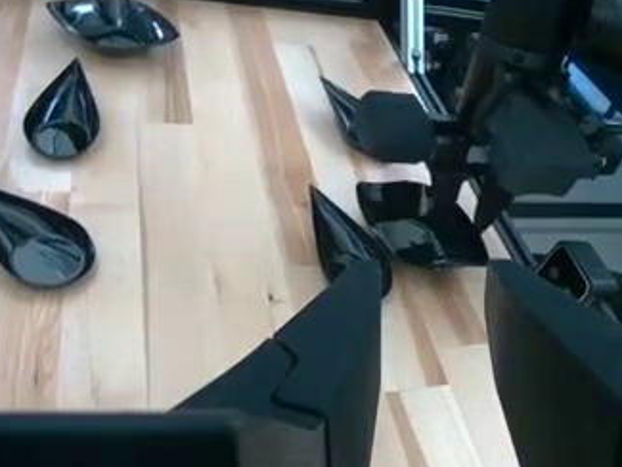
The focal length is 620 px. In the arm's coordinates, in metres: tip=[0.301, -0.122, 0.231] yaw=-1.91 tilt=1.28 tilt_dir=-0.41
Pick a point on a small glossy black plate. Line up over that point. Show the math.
Small glossy black plate: at (39, 244)
Where the gripper would land: below the image
Offset right in the image ~ -0.170 m
Offset up in the image ~ 0.194 m
Image right, in the arm's axes = (cos(yaw), sin(yaw)) = (cos(-1.91), sin(-1.91)) = (-0.333, -0.943)
Image up, in the arm's axes = (-sin(yaw), cos(yaw)) = (0.943, -0.333)
Move = offset right * image right + offset up * image up = -0.170 * (-0.333, -0.943) + 0.194 * (0.943, -0.333) = (0.240, 0.096) m
Target = tip + move = (0.301, -0.122) + (0.240, 0.096) = (0.541, -0.026) m
Length of the move = sqrt(0.240**2 + 0.096**2) = 0.258 m
Already lined up (within 0.02 m)? 0.258 >= 0.02, so no
